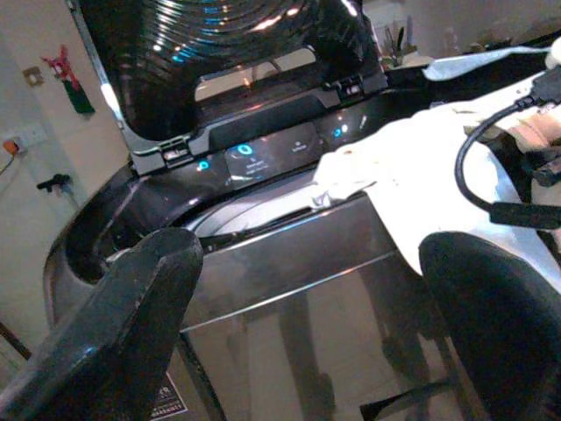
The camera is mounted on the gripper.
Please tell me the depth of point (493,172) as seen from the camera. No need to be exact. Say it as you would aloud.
twenty-seven centimetres
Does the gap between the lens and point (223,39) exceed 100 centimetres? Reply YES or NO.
NO
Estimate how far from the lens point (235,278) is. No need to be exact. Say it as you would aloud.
twenty-eight centimetres
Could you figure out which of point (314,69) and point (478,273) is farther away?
point (314,69)
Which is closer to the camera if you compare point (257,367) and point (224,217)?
point (257,367)
